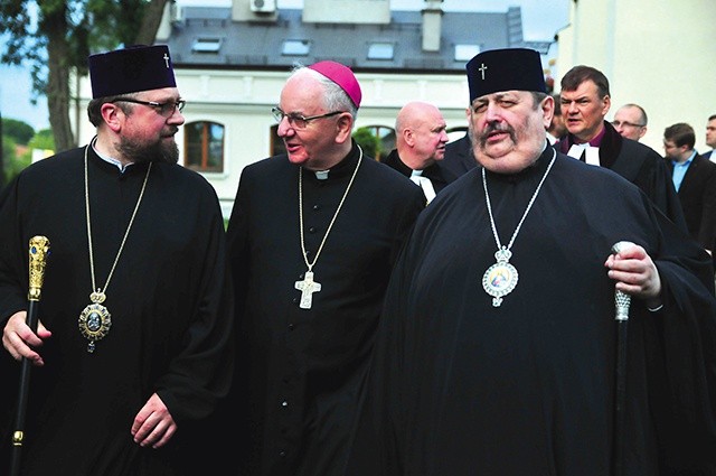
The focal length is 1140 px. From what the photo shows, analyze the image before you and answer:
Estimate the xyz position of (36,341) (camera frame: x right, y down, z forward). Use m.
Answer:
(-1.19, 0.38, 4.23)

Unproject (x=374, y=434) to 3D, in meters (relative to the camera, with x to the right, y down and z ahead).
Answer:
(0.06, 0.76, 4.44)

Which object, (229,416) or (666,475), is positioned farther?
(229,416)

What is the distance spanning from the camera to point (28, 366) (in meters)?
4.28

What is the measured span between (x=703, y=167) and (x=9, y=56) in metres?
11.9

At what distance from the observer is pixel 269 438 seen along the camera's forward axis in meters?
4.91

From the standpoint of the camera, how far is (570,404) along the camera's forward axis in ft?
12.7

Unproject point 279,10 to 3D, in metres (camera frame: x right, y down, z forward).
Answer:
(-3.28, -9.44, 47.34)

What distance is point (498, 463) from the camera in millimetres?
3920

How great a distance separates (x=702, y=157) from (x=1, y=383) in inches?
353

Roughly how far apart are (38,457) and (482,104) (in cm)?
220

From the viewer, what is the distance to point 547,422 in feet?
12.7

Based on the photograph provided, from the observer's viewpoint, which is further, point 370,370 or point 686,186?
point 686,186

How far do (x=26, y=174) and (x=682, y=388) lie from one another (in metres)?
2.71

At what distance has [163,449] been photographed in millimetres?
4551

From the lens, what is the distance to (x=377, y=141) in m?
34.3

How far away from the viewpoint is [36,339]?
166 inches

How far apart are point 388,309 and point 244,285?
3.02ft

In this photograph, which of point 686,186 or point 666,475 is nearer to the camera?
point 666,475

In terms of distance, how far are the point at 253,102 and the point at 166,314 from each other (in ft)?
127

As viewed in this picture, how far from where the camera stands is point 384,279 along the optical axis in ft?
16.7

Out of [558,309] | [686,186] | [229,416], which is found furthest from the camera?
[686,186]

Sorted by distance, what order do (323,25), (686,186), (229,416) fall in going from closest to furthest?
(229,416)
(686,186)
(323,25)
